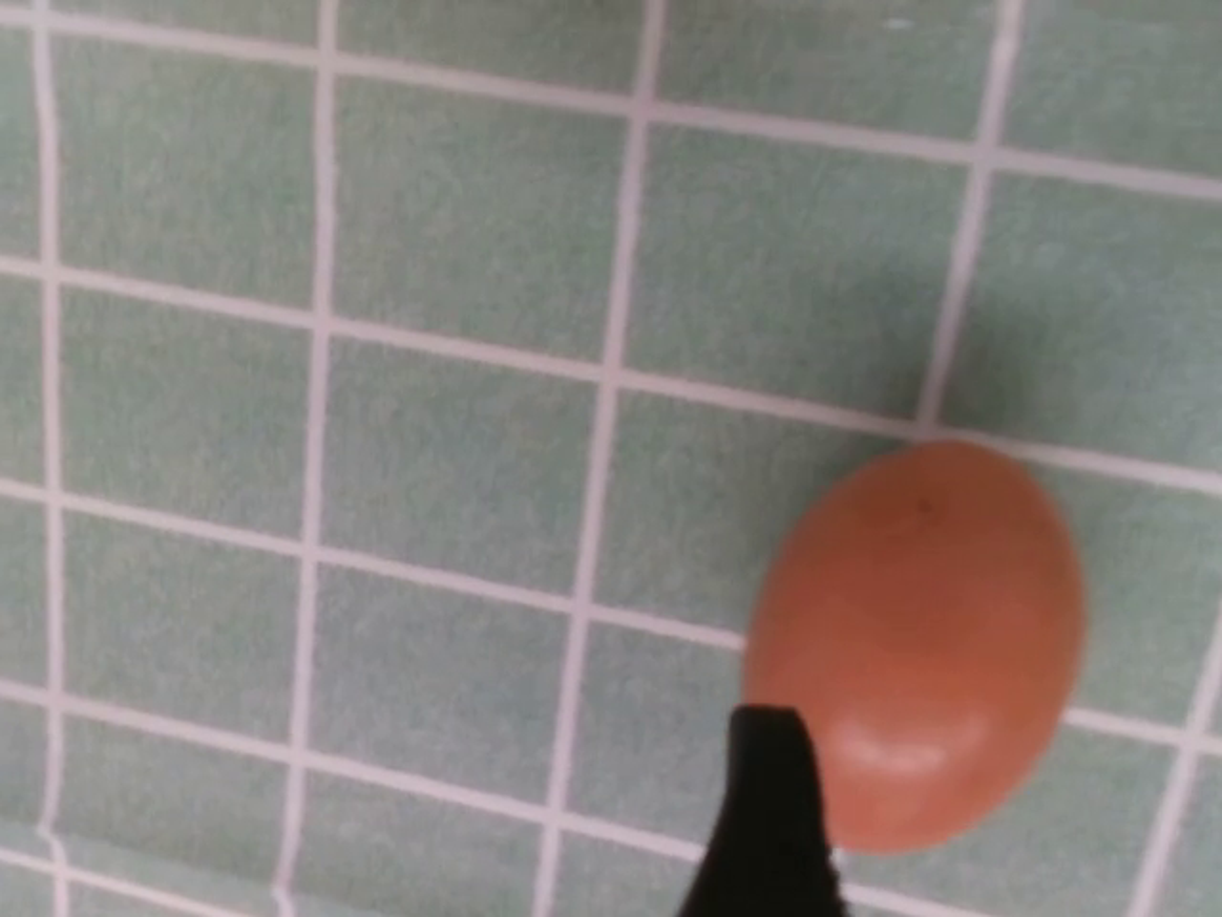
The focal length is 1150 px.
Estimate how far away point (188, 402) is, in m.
0.196
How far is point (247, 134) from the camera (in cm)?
18.2
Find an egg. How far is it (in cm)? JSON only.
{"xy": [919, 621], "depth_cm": 14.2}
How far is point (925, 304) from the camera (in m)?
0.168
